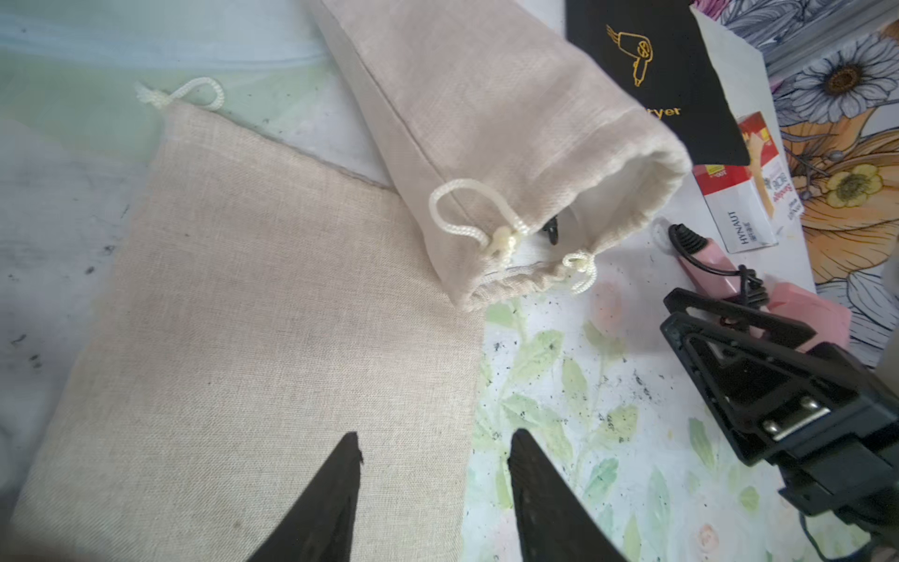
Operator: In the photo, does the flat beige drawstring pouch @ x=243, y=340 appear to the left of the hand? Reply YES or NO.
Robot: YES.
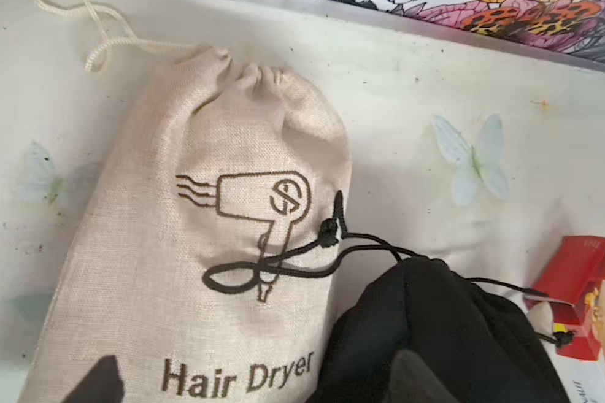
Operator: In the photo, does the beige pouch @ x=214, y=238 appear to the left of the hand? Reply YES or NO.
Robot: YES.
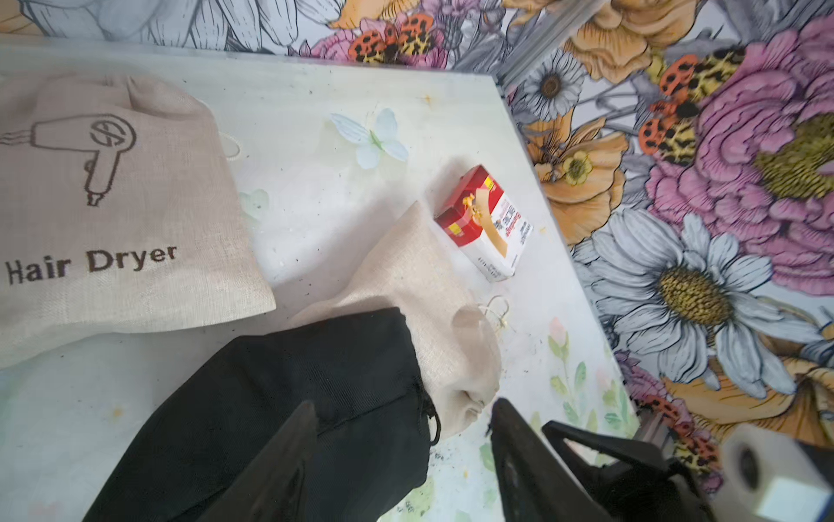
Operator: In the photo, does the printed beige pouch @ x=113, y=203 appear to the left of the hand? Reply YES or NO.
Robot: YES.
